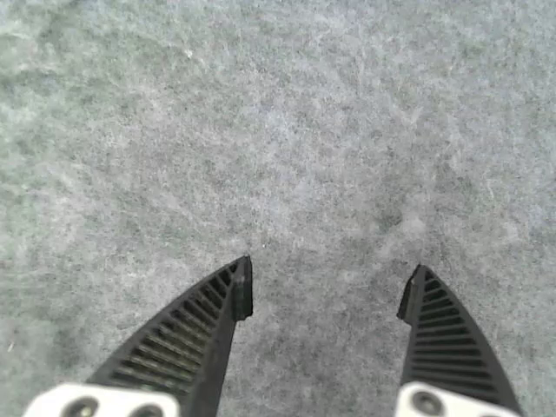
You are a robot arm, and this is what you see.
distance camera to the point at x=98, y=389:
0.07 m.
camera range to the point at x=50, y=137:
0.15 m.
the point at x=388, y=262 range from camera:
0.17 m.
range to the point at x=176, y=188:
0.16 m.
